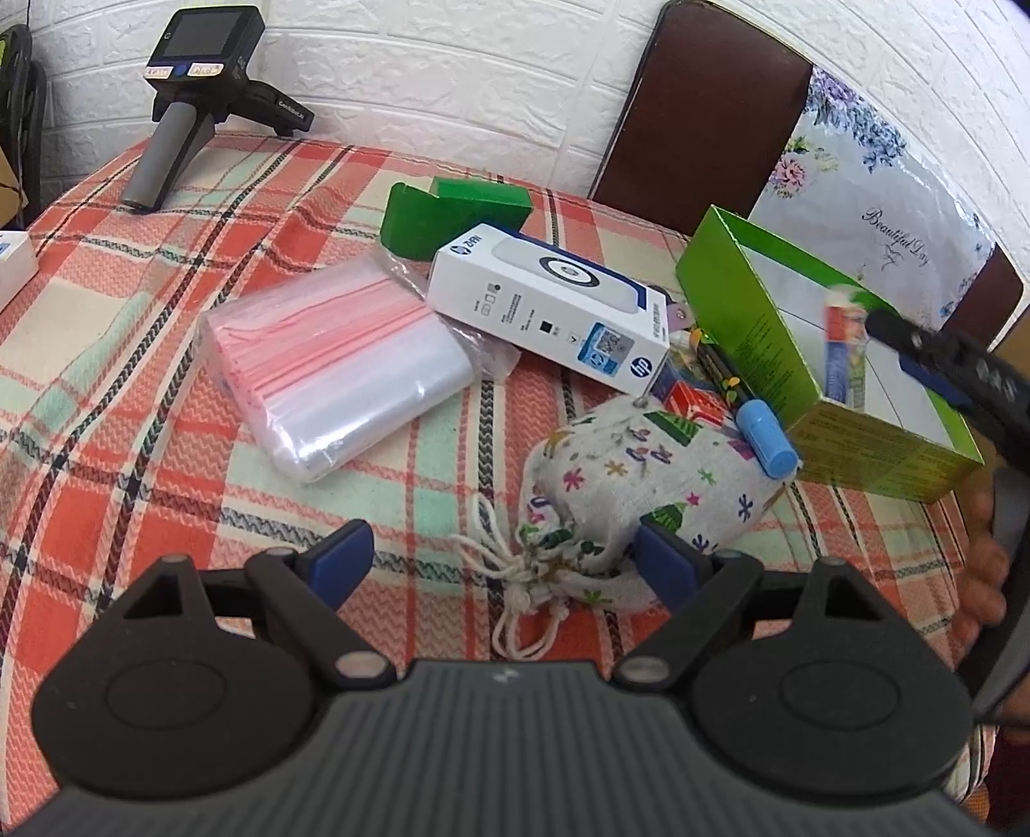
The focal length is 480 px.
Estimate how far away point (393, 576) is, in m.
0.170
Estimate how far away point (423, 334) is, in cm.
21.0
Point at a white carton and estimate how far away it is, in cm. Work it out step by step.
Position in the image: (520, 289)
Edges: (436, 253), (665, 352)
Size in the image = sqrt((665 - 436)^2 + (352 - 253)^2) = 249 px
Physical size ≈ 11.5 cm
Distance from the camera = focal length * physical size / size in the image = 480 * 11.5 / 249 = 22.2 cm
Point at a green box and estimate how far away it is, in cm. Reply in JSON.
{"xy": [909, 445], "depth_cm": 23.4}
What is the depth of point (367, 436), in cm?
18.4
